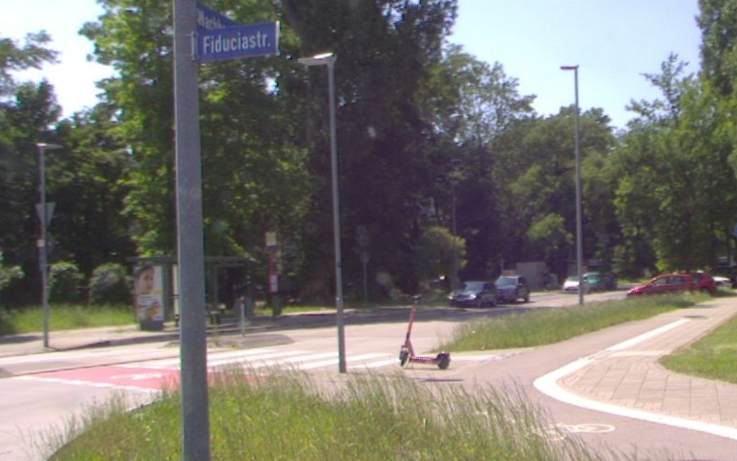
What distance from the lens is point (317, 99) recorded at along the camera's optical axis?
48.4 metres

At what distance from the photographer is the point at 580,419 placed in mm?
8901

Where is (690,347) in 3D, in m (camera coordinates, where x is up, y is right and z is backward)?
(-2.01, 5.73, -15.52)

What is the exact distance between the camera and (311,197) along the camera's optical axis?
1944 inches

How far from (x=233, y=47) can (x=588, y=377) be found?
785cm

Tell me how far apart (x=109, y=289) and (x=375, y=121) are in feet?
50.1

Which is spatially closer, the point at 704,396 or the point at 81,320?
the point at 704,396

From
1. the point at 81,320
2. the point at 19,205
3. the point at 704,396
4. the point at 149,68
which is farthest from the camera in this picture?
the point at 19,205

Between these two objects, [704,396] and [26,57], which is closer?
[704,396]

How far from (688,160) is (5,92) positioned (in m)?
36.6

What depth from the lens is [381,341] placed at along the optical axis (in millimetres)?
23591

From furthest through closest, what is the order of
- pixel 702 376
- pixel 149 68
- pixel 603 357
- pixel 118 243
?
pixel 118 243, pixel 149 68, pixel 603 357, pixel 702 376

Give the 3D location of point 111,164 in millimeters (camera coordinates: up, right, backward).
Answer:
(3671, -14665, -57104)

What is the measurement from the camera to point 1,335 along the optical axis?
99.0 ft

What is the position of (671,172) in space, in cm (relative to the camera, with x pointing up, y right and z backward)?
(340, 1814, -5252)

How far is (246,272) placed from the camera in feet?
189

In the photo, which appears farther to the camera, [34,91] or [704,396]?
[34,91]

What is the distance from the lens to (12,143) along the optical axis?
53.9 metres

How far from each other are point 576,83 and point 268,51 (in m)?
27.4

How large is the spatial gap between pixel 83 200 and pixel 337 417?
1803 inches

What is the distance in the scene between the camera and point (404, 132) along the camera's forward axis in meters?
56.5

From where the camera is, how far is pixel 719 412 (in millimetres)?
8666

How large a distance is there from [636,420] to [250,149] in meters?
36.4
